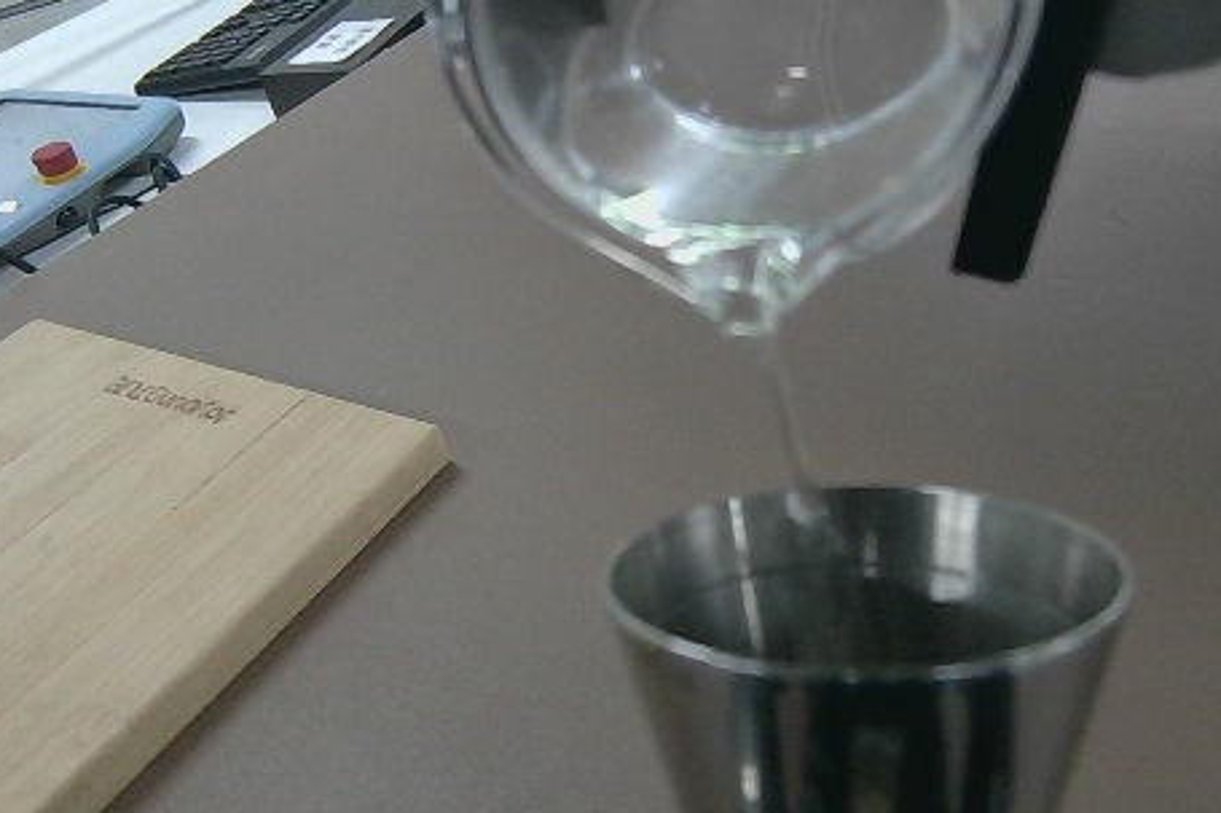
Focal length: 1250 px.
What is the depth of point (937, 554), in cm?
13.6
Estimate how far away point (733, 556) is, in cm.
13.6
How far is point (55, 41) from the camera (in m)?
1.25
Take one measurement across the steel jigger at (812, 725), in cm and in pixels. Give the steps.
Actual span ≈ 4.0 cm
Opposite edges: (653, 725), (1088, 725)
Span in pixels = 1088 - 653 = 435 px
